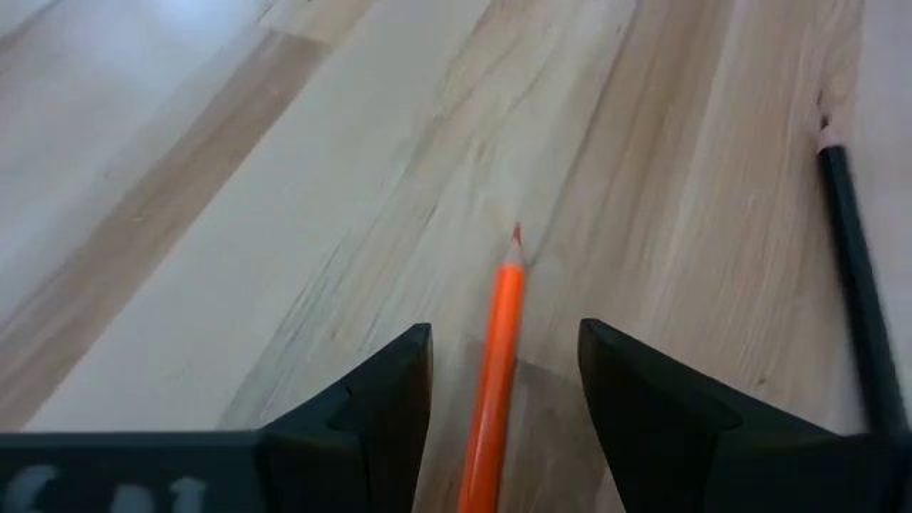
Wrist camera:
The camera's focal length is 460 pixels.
In a mirror-image copy of this photo, is the orange pencil at (x=492, y=401) to the left or right of the dark pencil at (x=878, y=382)?
Answer: right
Starting your eye at the dark pencil at (x=878, y=382) in the image and moving it to the orange pencil at (x=492, y=401), does your gaze move right or left?
Answer: left
